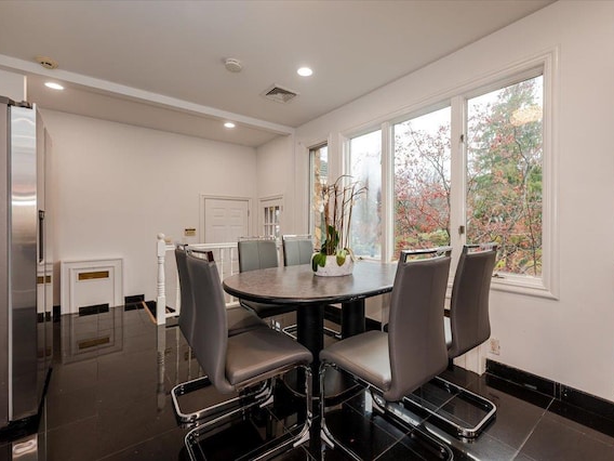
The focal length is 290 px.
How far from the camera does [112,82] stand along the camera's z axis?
3291 mm

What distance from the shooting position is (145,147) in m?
4.83

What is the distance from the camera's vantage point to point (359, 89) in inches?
135

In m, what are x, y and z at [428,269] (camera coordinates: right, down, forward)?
(0.54, 0.17, 1.27)

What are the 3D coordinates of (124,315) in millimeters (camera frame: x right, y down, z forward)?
(-2442, 1142, 4030)

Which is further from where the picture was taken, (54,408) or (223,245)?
(223,245)

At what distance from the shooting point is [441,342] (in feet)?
4.69

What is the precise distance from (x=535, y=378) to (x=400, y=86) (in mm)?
2944

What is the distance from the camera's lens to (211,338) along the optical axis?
1.38 m

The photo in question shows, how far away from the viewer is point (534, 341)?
211 centimetres

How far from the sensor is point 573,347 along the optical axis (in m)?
1.92

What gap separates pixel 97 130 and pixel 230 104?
220 centimetres

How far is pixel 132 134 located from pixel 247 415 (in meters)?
4.56

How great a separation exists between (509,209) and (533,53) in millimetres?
1178

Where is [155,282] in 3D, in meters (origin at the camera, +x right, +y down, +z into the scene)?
(-2.49, 0.86, 4.91)

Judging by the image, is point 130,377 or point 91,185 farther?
point 91,185

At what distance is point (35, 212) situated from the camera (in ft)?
6.05

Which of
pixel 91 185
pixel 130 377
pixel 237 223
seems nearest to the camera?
pixel 130 377

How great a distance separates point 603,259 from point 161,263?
4.14 meters

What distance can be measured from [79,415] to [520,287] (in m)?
3.18

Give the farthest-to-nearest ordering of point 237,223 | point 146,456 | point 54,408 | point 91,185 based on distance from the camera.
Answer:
point 237,223
point 91,185
point 54,408
point 146,456

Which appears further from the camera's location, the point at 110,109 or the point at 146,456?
the point at 110,109

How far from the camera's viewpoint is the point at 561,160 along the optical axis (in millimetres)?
1990
